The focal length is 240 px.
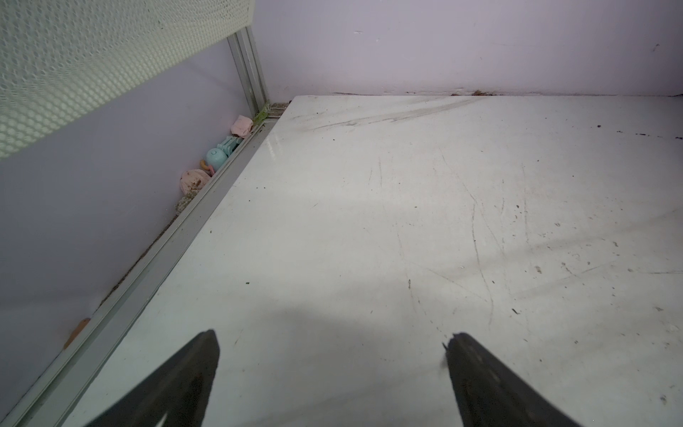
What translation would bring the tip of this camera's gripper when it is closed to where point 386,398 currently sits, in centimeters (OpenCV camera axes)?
(2.9, 5.2, 4.3)

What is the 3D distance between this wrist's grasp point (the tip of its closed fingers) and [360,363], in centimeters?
7.1

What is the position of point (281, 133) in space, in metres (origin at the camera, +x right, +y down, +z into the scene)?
(-0.080, -0.105, 0.352)

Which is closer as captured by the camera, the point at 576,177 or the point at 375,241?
the point at 375,241

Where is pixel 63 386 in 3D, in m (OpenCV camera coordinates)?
(-0.199, 0.121, 0.174)

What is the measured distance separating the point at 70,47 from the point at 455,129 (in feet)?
1.130

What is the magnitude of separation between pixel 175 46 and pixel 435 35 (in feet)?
1.081

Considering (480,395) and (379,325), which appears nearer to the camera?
(480,395)

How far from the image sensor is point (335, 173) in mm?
278

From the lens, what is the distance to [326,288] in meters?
0.187

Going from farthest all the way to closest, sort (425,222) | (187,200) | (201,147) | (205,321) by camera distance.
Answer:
1. (201,147)
2. (187,200)
3. (425,222)
4. (205,321)

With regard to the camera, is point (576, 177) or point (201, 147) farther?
point (201, 147)

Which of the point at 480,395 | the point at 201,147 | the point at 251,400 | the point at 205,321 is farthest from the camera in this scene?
the point at 201,147

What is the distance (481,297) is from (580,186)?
6.36 inches

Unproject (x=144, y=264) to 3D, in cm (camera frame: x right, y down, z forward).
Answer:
(-19.3, 5.1, 24.0)

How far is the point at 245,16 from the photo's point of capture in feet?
0.691

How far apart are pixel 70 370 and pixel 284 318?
171 millimetres

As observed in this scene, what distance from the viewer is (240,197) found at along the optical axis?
269 millimetres

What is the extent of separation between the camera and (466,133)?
0.301 m

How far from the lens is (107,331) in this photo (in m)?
0.200

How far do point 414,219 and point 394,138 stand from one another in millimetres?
132

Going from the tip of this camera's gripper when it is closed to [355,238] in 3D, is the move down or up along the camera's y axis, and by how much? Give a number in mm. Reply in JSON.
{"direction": "up", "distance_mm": 26}

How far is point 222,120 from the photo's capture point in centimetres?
39.6

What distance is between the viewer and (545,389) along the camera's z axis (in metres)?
0.134

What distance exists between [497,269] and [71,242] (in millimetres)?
370

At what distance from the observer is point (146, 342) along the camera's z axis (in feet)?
0.571

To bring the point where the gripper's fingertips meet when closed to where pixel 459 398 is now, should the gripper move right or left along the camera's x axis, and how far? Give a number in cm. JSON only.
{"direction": "right", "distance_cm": 4.5}
